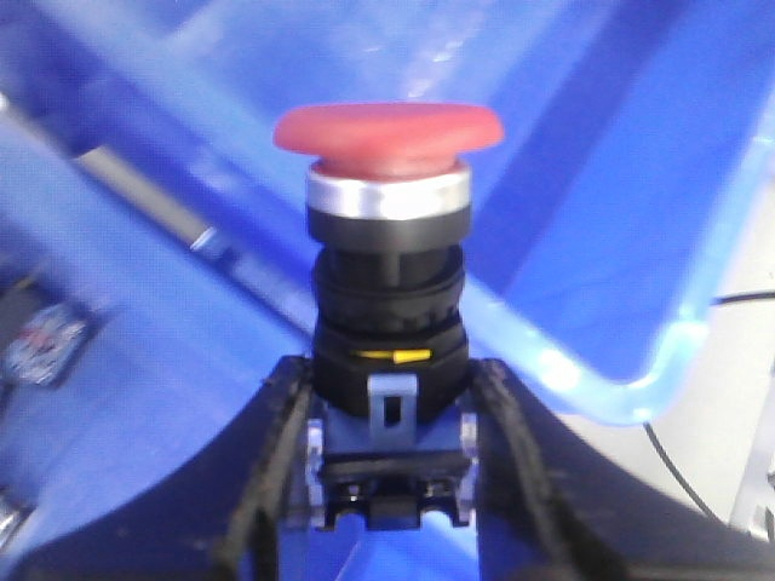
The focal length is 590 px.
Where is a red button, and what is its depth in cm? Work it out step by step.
Position in the image: (365, 139)
Opposite edges: (274, 141), (499, 141)
Size in the image = 499 − 274 = 225 px
True size ≈ 3.8 cm
Depth = focal length × true size ÷ size in the image = 590 × 3.8 ÷ 225 = 10.0 cm
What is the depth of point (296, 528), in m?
0.097
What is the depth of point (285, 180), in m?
0.185
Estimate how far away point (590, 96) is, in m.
0.451
